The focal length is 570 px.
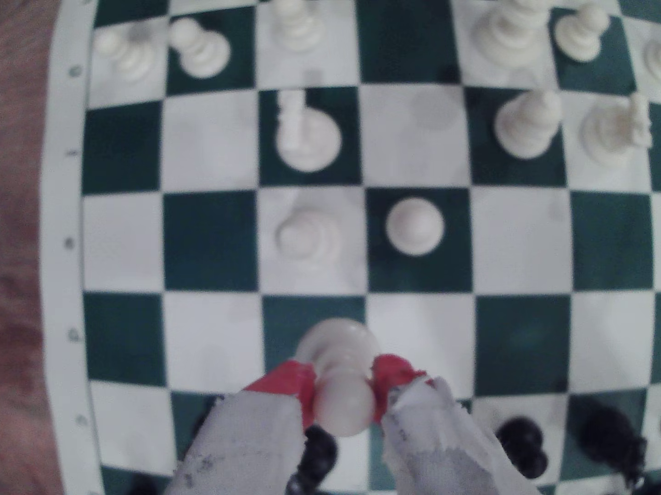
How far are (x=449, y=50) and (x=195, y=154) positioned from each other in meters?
0.102

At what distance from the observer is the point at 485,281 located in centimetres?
19.1

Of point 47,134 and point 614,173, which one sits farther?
point 47,134

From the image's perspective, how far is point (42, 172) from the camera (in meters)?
0.211

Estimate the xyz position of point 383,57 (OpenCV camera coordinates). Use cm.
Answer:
(2.0, -7.0, 19.6)

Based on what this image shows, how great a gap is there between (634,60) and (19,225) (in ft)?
0.879

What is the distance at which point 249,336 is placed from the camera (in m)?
0.199

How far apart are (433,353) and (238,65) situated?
0.418ft

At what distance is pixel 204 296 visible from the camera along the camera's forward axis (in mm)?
201

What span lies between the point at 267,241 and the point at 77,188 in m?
0.084

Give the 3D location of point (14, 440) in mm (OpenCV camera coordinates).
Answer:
(-147, 90, 211)

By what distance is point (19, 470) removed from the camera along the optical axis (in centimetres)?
21.1

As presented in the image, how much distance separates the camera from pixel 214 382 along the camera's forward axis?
0.657ft

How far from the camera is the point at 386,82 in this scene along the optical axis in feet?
0.643

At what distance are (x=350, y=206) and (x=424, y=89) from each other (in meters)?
0.050

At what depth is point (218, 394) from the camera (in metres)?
0.200

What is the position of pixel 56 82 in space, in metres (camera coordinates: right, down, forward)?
(-0.119, -0.073, 0.211)

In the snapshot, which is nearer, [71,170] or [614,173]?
[614,173]

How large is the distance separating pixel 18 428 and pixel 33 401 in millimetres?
19

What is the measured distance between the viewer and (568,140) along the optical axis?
0.619 feet
